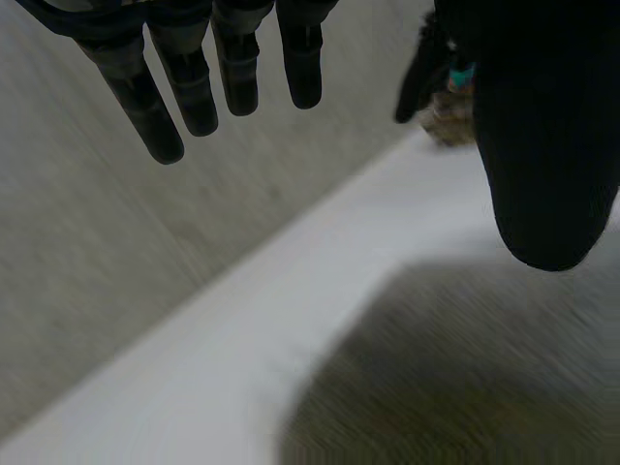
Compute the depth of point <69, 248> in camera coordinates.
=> ~58.7 centimeters.
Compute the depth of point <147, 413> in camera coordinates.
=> ~43.3 centimeters.
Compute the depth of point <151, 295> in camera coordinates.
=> ~64.4 centimeters.
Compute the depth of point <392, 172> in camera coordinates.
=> ~79.9 centimeters.
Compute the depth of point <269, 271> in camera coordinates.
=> ~65.4 centimeters.
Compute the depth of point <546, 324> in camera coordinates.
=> ~24.4 centimeters.
